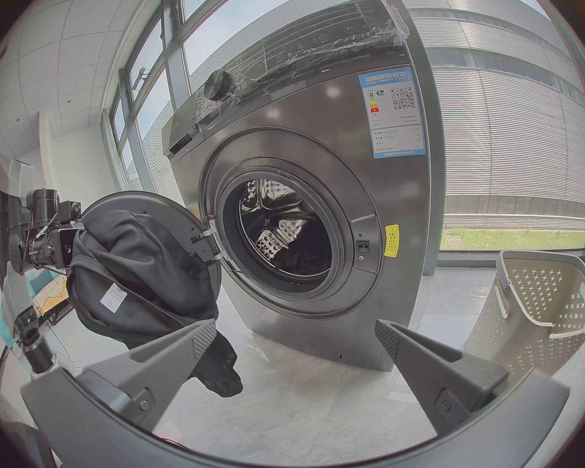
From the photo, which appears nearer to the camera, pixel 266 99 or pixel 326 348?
pixel 266 99

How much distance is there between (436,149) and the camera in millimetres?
483

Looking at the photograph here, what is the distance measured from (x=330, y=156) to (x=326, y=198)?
2.63 inches

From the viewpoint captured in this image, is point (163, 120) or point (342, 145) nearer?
point (342, 145)

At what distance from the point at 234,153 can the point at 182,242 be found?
26.2cm

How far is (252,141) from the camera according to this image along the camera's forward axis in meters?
0.27

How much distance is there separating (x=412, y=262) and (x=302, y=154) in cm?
23.8

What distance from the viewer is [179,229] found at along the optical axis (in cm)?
38.7

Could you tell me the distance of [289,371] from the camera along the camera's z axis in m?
0.49

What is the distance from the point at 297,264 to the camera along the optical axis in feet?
1.67

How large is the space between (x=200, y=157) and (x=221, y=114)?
122 mm

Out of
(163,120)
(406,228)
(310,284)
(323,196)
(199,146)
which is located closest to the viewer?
(406,228)

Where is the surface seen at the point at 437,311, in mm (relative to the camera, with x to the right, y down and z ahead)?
(582, 311, 524)

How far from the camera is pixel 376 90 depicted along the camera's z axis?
6.15 inches

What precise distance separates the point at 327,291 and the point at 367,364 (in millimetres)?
313

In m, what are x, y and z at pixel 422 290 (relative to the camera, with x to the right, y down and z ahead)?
(0.596, 0.259, 0.649)

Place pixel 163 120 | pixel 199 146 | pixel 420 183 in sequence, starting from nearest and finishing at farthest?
1. pixel 420 183
2. pixel 199 146
3. pixel 163 120

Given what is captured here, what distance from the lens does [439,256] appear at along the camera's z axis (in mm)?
721

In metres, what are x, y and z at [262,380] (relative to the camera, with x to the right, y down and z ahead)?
(-0.104, 0.509, 0.480)

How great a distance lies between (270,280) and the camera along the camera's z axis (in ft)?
1.55

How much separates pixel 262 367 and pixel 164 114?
2.17m

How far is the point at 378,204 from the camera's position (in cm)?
22.4

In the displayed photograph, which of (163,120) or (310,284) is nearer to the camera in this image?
(310,284)
